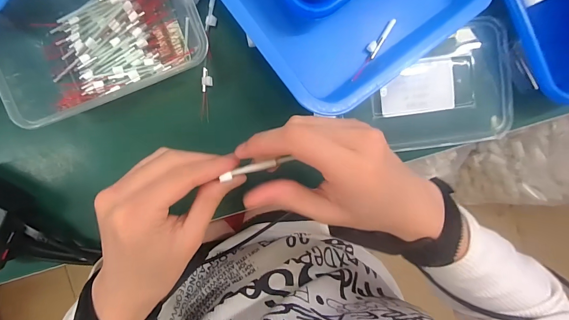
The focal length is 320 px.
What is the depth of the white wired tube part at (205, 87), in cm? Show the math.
Edge pixels: (207, 67), (207, 120)
Real span ≈ 5.2 cm
Span in pixels = 120 - 67 = 53 px
Distance from the camera = focal length × real span / span in pixels = 320 × 5.2 / 53 = 31.4 cm
